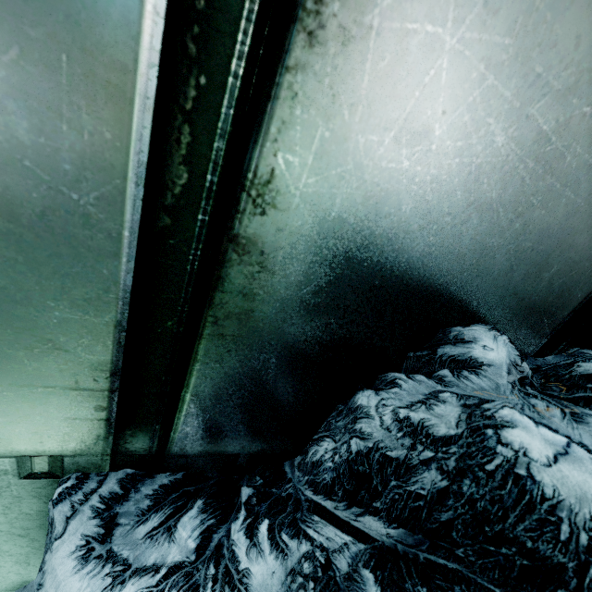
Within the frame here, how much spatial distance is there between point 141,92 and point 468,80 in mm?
748

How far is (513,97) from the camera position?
76 centimetres

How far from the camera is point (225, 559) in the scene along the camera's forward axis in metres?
1.05

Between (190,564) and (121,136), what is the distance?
1364 mm

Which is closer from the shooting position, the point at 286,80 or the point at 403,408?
the point at 286,80

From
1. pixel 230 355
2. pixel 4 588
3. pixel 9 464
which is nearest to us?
pixel 230 355

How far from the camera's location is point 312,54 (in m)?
0.62

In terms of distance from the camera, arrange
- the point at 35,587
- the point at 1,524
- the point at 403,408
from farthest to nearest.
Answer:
the point at 1,524, the point at 35,587, the point at 403,408

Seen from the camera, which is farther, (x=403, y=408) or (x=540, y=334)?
(x=540, y=334)

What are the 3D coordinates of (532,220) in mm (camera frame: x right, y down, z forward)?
(801, -255, 1003)

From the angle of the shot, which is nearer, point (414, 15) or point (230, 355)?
point (414, 15)

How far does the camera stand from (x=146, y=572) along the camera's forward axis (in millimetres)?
1012

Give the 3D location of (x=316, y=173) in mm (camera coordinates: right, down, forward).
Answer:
(53, -315, 760)

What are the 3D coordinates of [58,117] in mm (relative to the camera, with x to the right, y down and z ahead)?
(-477, -360, 595)

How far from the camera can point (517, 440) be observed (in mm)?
573

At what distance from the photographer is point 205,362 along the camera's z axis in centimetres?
103

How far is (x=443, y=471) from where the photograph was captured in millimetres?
720

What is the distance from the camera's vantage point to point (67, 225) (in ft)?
2.32

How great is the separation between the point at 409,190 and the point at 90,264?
89 cm

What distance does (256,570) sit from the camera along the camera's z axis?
3.05 ft

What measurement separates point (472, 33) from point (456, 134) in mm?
203

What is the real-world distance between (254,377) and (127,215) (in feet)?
2.31

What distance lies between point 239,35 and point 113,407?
46.1 inches
